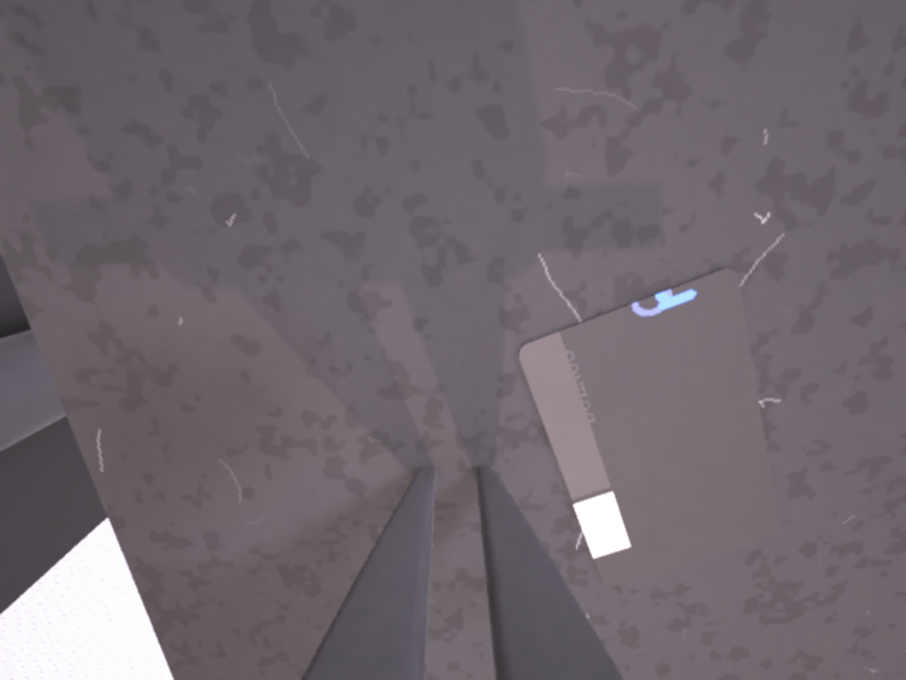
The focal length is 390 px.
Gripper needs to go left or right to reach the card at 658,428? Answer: right
